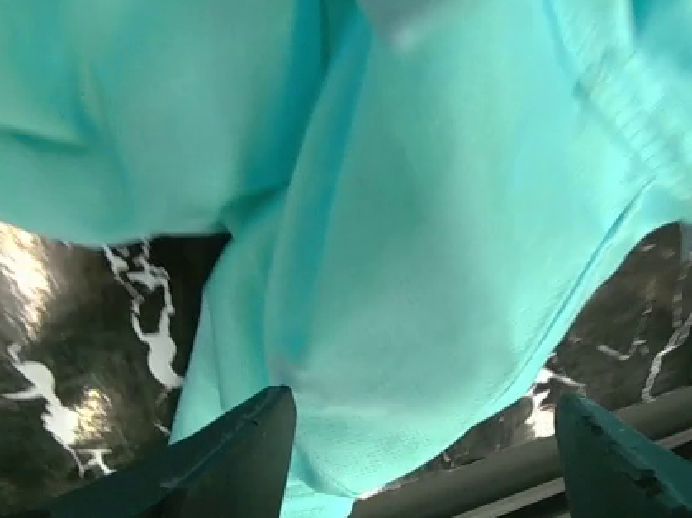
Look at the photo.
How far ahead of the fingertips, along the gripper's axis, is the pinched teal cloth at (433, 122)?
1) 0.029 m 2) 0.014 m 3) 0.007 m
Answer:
1
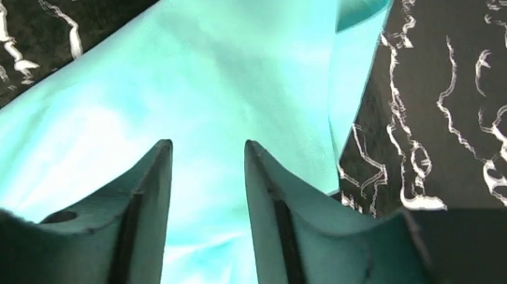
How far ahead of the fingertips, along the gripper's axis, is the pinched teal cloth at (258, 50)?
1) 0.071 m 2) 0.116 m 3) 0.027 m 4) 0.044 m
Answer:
1
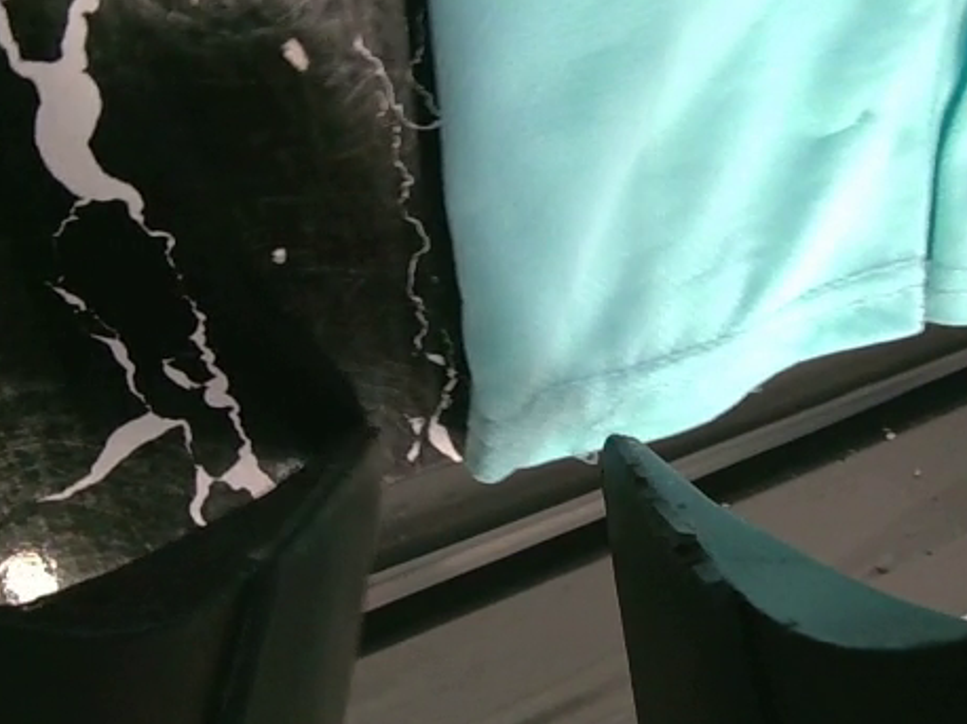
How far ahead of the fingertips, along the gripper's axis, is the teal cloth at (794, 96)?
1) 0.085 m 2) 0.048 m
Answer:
2
